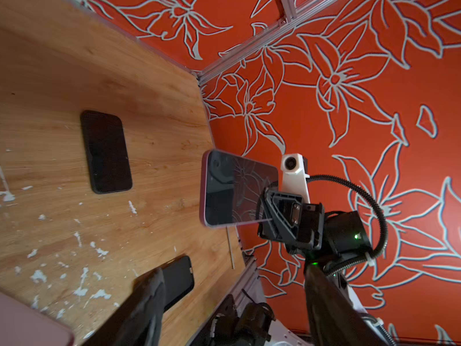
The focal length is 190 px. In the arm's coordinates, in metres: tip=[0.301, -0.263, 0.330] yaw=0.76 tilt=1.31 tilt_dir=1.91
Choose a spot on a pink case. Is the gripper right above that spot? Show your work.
Pink case: at (7, 319)
Where the gripper would land: (10, 300)
Error right in the image ≈ 0.006 m
Error up in the image ≈ -0.017 m
Image right, in the arm's axes = (cos(yaw), sin(yaw)) = (cos(0.76), sin(0.76)) = (0.725, 0.689)
Image up, in the arm's axes = (-sin(yaw), cos(yaw)) = (-0.689, 0.725)
Move = error right × image right + error up × image up = 0.006 × (0.725, 0.689) + (-0.017) × (-0.689, 0.725) = (0.016, -0.008) m
New position = tip + move = (0.301, -0.263) + (0.016, -0.008) = (0.317, -0.271) m
Distance to move = √(0.016² + (-0.008)²) = 0.018 m
Lined up (within 0.02 m)? 0.018 < 0.02, so yes
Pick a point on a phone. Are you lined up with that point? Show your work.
Phone: at (101, 125)
Where the gripper would land: (10, 300)
Error right in the image ≈ 0.000 m
Error up in the image ≈ 0.267 m
Image right, in the arm's axes = (cos(yaw), sin(yaw)) = (cos(0.76), sin(0.76)) = (0.725, 0.689)
Image up, in the arm's axes = (-sin(yaw), cos(yaw)) = (-0.689, 0.725)
Move = error right × image right + error up × image up = 0.000 × (0.725, 0.689) + 0.267 × (-0.689, 0.725) = (-0.184, 0.194) m
New position = tip + move = (0.301, -0.263) + (-0.184, 0.194) = (0.117, -0.069) m
Distance to move = √((-0.184)² + 0.194²) = 0.267 m
Lined up (within 0.02 m)? 0.267 ≥ 0.02, so no
